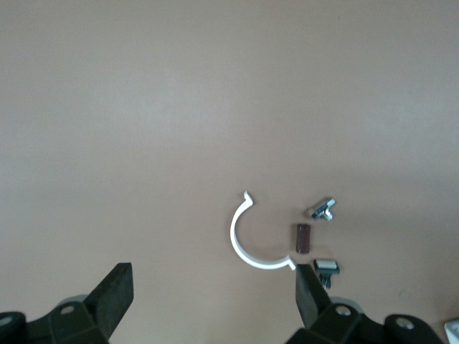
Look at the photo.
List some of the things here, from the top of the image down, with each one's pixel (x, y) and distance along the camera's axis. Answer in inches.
- dark brown cylinder: [303, 239], 23.5 in
- white curved plastic piece: [249, 259], 24.4 in

